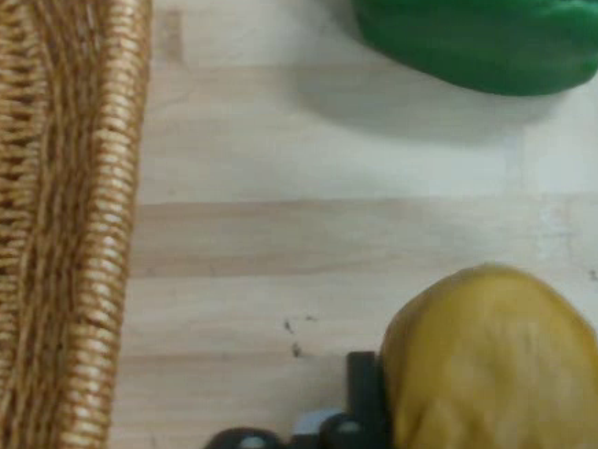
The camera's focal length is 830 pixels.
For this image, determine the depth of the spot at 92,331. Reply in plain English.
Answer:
I'd estimate 181 millimetres.
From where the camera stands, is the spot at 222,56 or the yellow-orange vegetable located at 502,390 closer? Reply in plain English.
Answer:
The yellow-orange vegetable located at 502,390 is nearer.
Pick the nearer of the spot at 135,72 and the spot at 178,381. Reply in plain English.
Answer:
The spot at 135,72, it seems.
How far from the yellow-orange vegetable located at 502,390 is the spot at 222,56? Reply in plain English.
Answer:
About 170 millimetres.
